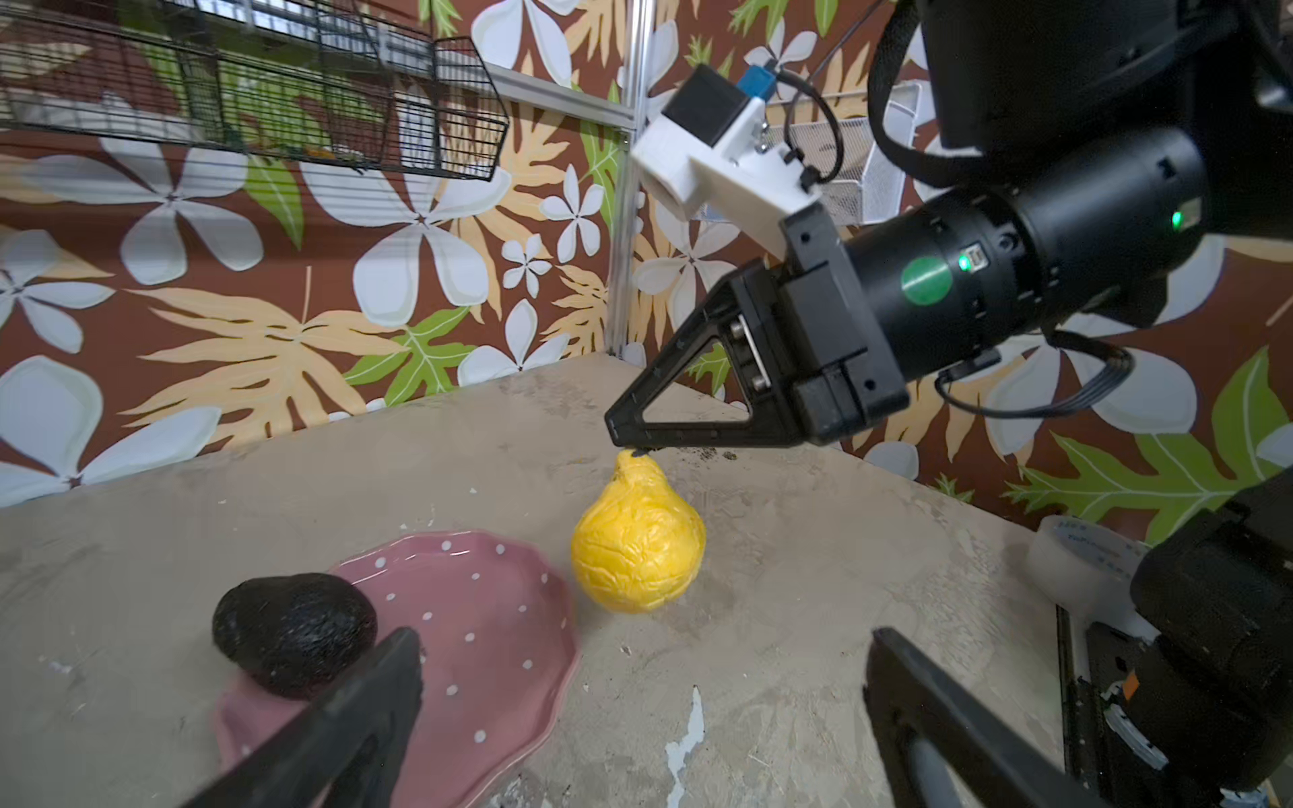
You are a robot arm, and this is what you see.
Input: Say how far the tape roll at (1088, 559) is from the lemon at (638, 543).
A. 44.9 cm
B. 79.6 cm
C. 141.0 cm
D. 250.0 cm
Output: A.
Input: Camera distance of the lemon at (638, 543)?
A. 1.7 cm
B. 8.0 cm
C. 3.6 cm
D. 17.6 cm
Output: D.
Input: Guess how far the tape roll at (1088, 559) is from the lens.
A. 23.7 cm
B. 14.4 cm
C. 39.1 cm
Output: C.
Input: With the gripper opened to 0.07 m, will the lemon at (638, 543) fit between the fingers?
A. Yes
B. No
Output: A.
